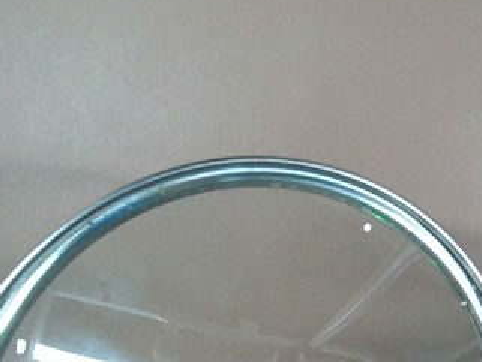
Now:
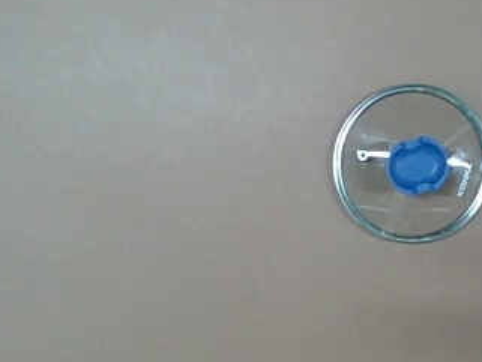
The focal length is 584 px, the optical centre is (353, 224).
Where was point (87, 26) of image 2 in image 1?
out of view
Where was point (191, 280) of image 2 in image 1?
out of view
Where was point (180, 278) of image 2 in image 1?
out of view
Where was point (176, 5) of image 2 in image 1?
out of view
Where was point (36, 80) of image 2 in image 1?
out of view
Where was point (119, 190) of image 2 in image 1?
out of view
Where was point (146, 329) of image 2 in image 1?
out of view
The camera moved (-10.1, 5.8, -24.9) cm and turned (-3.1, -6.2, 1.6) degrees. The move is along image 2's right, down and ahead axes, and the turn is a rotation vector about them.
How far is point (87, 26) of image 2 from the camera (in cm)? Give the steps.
Same point in image 1: out of view, so can't triangulate
Depth by eye ~ 62.6 cm
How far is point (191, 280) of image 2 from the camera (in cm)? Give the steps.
Same point in image 1: out of view, so can't triangulate
Depth by eye ~ 66.0 cm
